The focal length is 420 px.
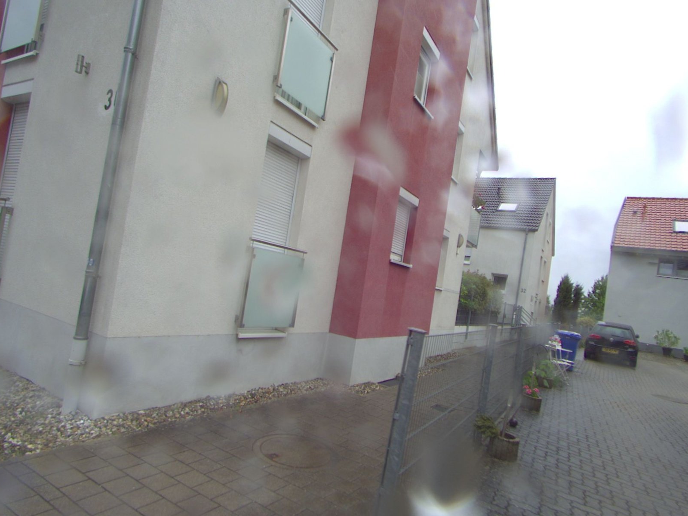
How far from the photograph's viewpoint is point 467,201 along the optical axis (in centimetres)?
1237

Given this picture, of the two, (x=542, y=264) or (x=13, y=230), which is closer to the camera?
(x=13, y=230)

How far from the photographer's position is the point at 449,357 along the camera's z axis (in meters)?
11.6

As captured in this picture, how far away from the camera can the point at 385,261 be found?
714 cm

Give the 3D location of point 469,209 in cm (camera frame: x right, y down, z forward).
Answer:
(375, -140, 1264)

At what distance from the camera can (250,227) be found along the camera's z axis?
16.8 feet

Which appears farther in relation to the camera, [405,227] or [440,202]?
[440,202]

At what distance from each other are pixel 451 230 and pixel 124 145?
8.88 metres

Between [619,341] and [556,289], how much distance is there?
19.7 m

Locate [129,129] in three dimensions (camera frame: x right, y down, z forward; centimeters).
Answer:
(-197, -114, 396)

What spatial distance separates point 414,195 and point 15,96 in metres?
6.04

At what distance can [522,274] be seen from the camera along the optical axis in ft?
77.6

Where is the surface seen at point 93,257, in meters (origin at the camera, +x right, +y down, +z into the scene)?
(-2.25, 0.00, 3.85)

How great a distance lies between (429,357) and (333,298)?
16.4 ft

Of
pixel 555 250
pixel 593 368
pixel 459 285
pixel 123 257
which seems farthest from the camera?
pixel 555 250

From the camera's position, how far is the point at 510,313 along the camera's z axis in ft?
68.3

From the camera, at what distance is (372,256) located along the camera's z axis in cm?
672

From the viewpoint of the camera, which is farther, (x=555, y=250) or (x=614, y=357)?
(x=555, y=250)

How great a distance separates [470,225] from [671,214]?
22.1 meters

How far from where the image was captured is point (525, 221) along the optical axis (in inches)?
962

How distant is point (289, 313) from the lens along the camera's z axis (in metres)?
5.93

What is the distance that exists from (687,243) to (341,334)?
2614 cm

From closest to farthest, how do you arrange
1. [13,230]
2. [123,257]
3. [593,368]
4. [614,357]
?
[123,257] → [13,230] → [593,368] → [614,357]
